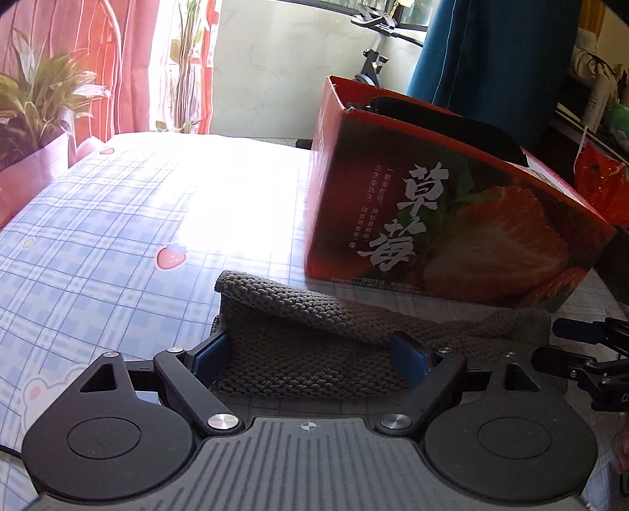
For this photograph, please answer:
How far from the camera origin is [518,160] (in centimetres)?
29.0

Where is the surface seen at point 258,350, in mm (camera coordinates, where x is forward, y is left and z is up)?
(142, 26, -43)

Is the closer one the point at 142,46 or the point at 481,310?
the point at 481,310

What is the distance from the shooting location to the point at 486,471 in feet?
0.12

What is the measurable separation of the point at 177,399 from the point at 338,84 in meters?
0.36

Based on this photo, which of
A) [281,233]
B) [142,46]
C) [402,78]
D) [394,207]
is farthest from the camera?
[402,78]

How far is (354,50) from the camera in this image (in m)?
1.60

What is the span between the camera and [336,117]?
6.25 inches

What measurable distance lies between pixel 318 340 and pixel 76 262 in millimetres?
202

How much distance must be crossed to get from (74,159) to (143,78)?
9.75 inches

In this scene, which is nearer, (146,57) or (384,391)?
(384,391)

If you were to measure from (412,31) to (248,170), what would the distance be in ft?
6.10

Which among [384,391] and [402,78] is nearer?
[384,391]

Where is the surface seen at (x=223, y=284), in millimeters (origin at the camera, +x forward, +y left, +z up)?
(144, 44, -9)

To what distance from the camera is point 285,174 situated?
1.174 feet

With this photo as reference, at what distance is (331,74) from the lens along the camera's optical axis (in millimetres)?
1701

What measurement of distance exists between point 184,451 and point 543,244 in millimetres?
269

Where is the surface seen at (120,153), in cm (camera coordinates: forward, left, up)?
(33.6, 27.1, 16.1)

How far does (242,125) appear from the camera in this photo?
1.79 m

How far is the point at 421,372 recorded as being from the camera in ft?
0.34

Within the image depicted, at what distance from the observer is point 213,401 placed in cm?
6.8

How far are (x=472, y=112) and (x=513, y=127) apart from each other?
9.1 cm

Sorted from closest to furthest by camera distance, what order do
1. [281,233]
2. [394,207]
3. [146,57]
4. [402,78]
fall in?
[394,207]
[281,233]
[146,57]
[402,78]
